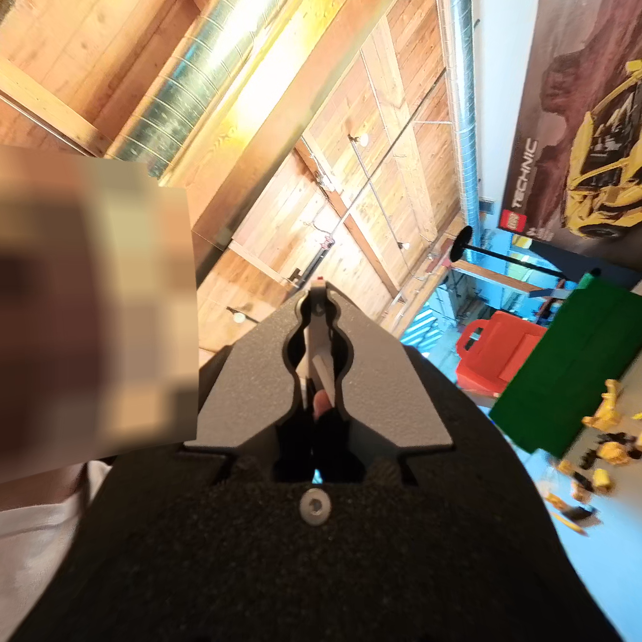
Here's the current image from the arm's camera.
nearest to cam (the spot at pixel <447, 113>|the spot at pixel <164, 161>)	The spot at pixel <164, 161>.
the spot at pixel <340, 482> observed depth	0.14 m.
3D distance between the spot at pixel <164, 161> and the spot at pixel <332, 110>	2.14 m.
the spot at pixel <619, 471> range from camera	0.23 m.
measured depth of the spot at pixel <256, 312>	3.51 m.
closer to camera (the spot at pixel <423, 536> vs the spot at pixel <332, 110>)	The spot at pixel <423, 536>.
